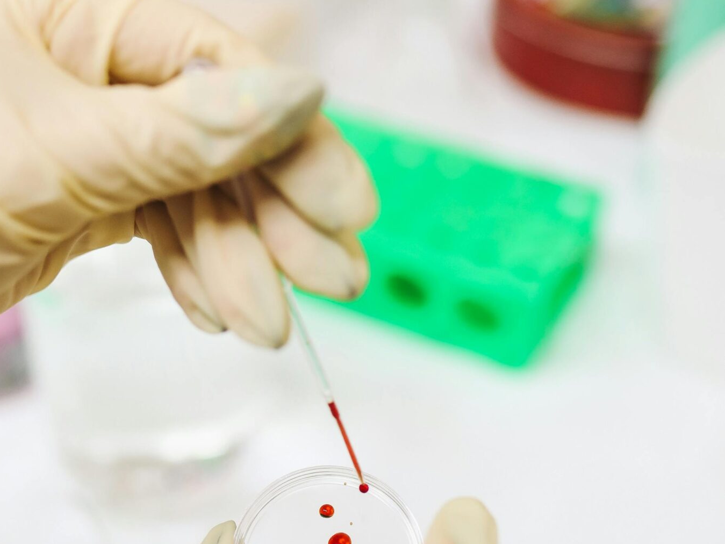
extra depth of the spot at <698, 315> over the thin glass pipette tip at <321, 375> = 9.7 centimetres.
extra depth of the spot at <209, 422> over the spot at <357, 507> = 8.3 centimetres.
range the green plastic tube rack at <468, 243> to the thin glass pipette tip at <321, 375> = 10.8 centimetres.
